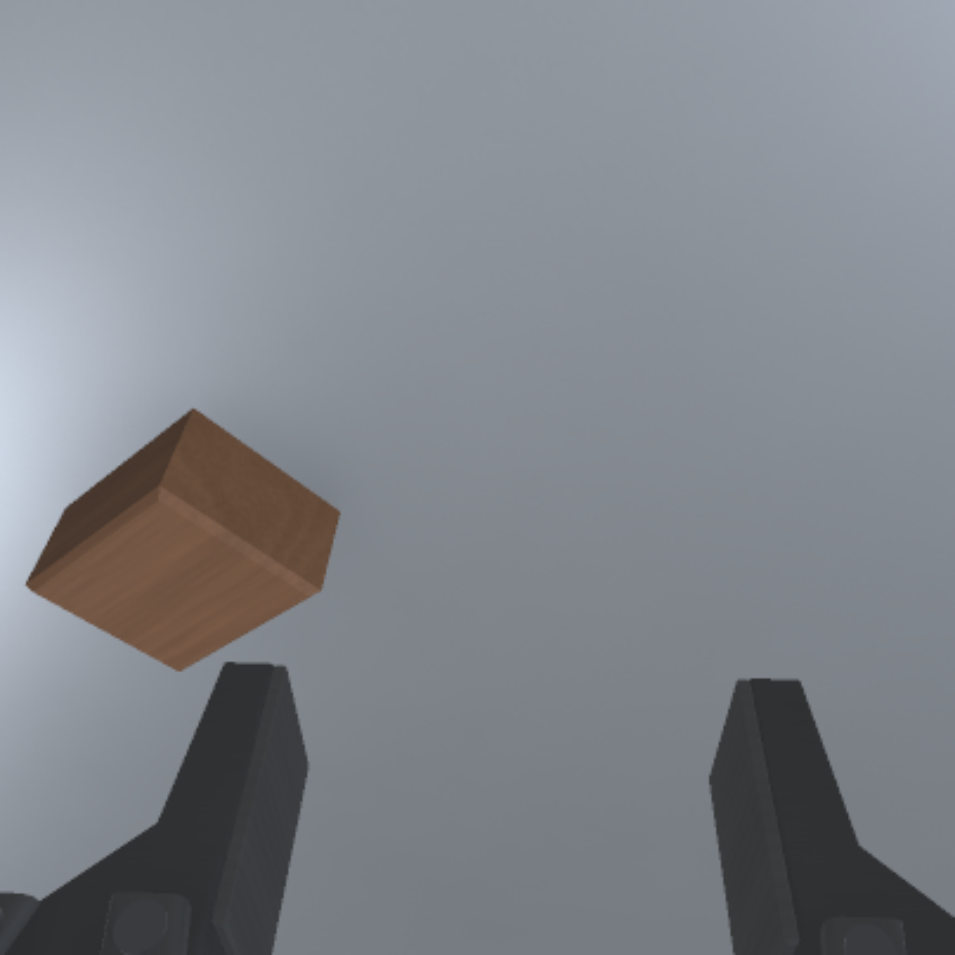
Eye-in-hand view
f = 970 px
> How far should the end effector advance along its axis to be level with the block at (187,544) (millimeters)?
I'd say 29 millimeters.
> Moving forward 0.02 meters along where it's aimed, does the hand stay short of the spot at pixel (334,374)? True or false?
true
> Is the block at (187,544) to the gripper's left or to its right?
The answer is left.
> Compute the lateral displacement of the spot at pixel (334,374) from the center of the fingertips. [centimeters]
Just about 3 centimeters left.
